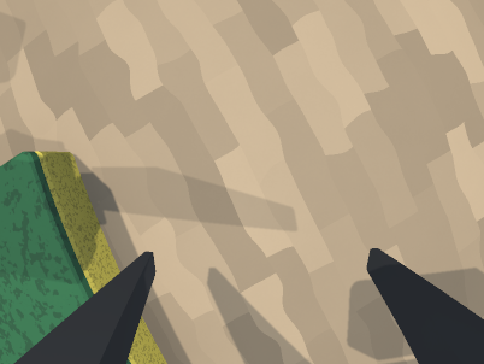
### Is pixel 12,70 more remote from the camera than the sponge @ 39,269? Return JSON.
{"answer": true}

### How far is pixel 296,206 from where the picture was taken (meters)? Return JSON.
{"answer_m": 0.13}

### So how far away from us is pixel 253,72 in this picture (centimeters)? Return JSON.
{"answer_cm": 12}

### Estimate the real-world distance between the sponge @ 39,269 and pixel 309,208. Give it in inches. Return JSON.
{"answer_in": 4}

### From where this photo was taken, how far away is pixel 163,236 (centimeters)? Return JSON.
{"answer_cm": 13}

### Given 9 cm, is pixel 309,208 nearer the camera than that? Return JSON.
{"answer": false}

